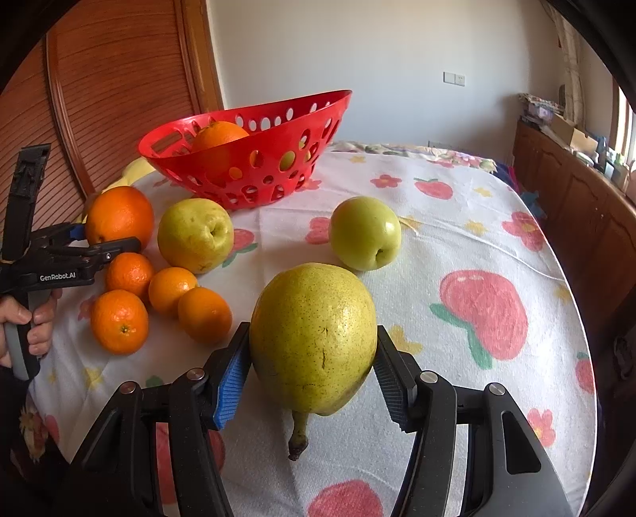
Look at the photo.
The vector from the pear located at (x=313, y=338) to the surface at (x=481, y=276) has a length of 151 mm.
The vector from the surface at (x=292, y=73) to the surface at (x=171, y=256) has a length of 2035 mm.
Going straight from the surface at (x=320, y=413) to the surface at (x=324, y=400) covers 12 mm.
The range from the camera to the surface at (x=320, y=413) is 88 mm.
When the surface at (x=292, y=73) and the surface at (x=426, y=397) are compared by distance to the camera, the closer is the surface at (x=426, y=397).
Of the two, the surface at (x=481, y=276) and the pear located at (x=313, y=338), the farther is the surface at (x=481, y=276).
Seen from the camera, the surface at (x=263, y=224) lies at a depth of 229 mm.
